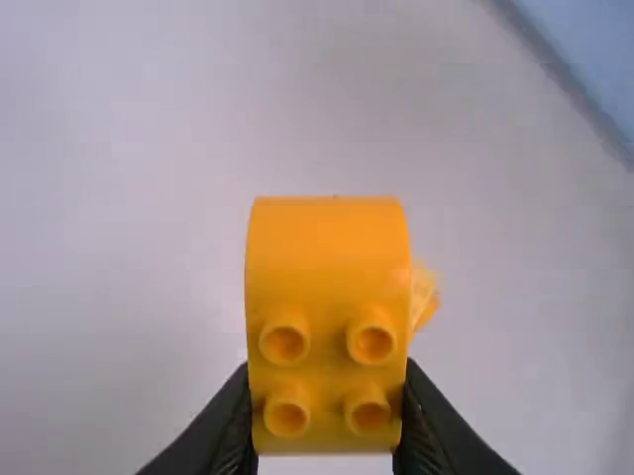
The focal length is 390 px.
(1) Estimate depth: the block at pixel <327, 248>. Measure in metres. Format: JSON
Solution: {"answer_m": 0.076}
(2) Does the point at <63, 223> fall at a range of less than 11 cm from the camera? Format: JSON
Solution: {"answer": false}
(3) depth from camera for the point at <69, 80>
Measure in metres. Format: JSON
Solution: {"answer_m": 0.231}
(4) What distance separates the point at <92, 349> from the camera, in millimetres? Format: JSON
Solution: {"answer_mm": 200}
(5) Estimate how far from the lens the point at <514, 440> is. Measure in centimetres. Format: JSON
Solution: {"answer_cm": 28.4}
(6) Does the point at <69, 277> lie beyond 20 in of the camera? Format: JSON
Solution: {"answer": false}
